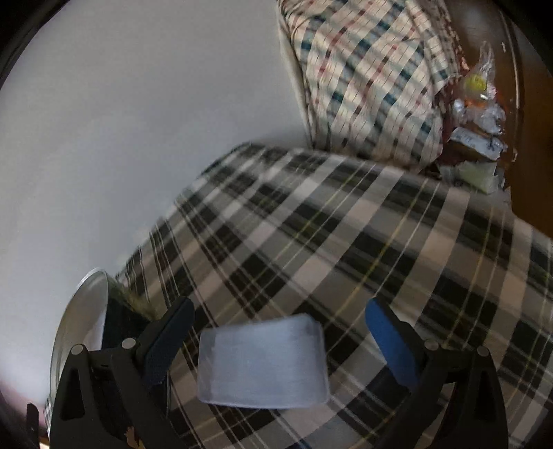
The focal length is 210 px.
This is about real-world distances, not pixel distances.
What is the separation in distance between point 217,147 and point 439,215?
0.362 m

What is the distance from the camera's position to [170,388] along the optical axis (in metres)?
0.132

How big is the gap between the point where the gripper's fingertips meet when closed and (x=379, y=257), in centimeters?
7.4

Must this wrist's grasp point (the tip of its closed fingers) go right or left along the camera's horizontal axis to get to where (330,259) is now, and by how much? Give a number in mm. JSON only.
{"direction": "right", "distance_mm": 38}

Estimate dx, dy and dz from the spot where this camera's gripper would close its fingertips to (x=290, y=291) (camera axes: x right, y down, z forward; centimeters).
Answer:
(0.8, 0.4, 2.4)

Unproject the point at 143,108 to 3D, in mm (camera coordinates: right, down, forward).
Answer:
(-215, -205, 245)

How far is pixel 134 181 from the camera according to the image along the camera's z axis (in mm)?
287

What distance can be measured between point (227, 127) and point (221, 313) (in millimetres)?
332

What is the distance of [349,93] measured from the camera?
0.333 metres

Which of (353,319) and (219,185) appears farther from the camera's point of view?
(219,185)

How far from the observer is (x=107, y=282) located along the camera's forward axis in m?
0.153

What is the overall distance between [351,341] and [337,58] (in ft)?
1.501

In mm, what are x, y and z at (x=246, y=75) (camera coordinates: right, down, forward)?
(-62, -311, 321)

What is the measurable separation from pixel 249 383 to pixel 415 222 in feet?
0.516

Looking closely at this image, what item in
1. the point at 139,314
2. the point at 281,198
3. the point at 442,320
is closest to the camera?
the point at 442,320

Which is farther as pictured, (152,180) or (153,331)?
(152,180)

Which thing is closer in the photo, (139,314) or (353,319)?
(353,319)

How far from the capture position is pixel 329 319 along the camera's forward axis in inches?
5.01

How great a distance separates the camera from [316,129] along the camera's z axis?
455 millimetres

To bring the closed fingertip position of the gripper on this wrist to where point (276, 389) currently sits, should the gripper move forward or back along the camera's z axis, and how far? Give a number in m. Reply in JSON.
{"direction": "back", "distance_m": 0.041}

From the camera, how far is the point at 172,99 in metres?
0.267

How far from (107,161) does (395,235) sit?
392 millimetres

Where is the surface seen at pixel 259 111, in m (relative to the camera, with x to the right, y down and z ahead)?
(-0.039, -0.252, 0.376)

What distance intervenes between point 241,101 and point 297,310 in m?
0.379

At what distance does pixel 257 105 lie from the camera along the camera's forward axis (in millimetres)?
369

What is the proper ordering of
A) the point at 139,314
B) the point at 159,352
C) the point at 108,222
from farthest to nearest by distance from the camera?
1. the point at 108,222
2. the point at 139,314
3. the point at 159,352

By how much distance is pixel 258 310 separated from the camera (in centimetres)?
15.4
